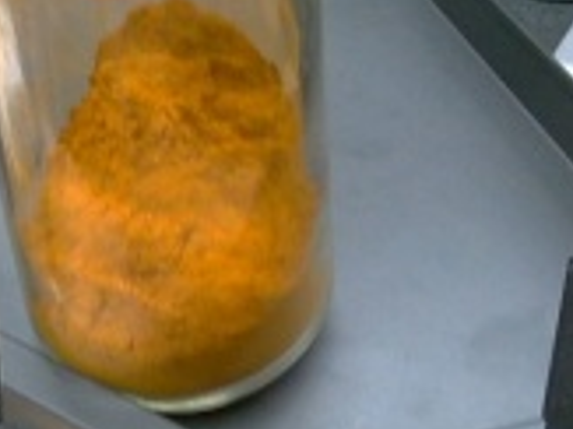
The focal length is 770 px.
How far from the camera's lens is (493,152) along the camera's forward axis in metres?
0.216

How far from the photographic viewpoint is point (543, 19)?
1689 millimetres

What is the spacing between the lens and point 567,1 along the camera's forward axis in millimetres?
1743

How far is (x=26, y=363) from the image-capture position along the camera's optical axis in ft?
0.452

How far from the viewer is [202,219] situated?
0.122 m

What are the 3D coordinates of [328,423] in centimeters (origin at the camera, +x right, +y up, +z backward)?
(0.8, -4.3, -15.6)

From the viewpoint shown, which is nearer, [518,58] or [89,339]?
[89,339]

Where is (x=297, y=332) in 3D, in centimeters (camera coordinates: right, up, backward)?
(0.2, -2.3, -14.9)

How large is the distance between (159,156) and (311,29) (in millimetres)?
33

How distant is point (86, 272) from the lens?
0.126 m

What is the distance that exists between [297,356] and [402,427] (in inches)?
1.03

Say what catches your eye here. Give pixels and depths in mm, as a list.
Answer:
- unlabelled orange jar (174, 156): 115 mm

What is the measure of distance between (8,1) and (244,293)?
6.1 centimetres

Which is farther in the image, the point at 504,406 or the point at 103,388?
the point at 504,406

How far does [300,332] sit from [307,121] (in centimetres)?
4.3

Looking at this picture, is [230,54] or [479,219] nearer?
[230,54]

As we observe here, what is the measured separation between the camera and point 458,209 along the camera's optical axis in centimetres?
20.1

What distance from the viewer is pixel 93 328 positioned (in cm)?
13.3
